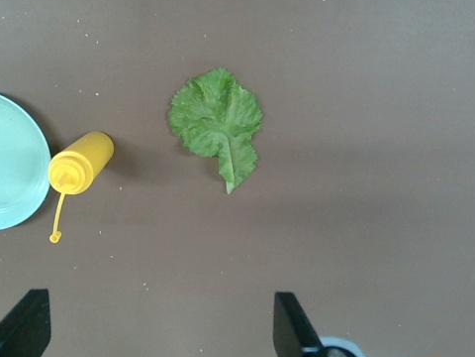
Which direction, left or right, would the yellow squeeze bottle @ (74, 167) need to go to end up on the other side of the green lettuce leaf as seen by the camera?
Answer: right
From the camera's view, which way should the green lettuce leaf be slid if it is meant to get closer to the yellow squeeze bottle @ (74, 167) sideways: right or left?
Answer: left
